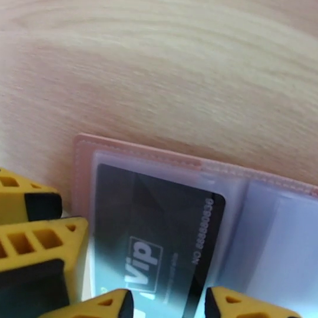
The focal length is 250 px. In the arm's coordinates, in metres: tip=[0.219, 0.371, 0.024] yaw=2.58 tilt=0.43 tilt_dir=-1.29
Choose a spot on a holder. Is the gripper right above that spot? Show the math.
Holder: at (81, 167)
Where the gripper would land: (178, 283)
Error right in the image ≈ -0.049 m
Error up in the image ≈ 0.047 m
Image right, in the arm's axes = (cos(yaw), sin(yaw)) = (cos(2.58), sin(2.58)) = (-0.846, 0.533)
Image up, in the arm's axes = (-sin(yaw), cos(yaw)) = (-0.533, -0.846)
Move = error right × image right + error up × image up = -0.049 × (-0.846, 0.533) + 0.047 × (-0.533, -0.846) = (0.016, -0.066) m
Goal = tip + move = (0.219, 0.371) + (0.016, -0.066) = (0.235, 0.305) m
Distance to move = √(0.016² + (-0.066)²) = 0.068 m
Lined up (within 0.02 m)? 0.068 ≥ 0.02, so no
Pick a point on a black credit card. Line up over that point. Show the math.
Black credit card: at (158, 226)
Where the gripper would land: (178, 283)
Error right in the image ≈ -0.009 m
Error up in the image ≈ 0.026 m
Image right, in the arm's axes = (cos(yaw), sin(yaw)) = (cos(2.58), sin(2.58)) = (-0.846, 0.533)
Image up, in the arm's axes = (-sin(yaw), cos(yaw)) = (-0.533, -0.846)
Move = error right × image right + error up × image up = -0.009 × (-0.846, 0.533) + 0.026 × (-0.533, -0.846) = (-0.006, -0.027) m
Goal = tip + move = (0.219, 0.371) + (-0.006, -0.027) = (0.213, 0.344) m
Distance to move = √((-0.006)² + (-0.027)²) = 0.028 m
Lined up already (within 0.02 m)? 0.028 ≥ 0.02, so no
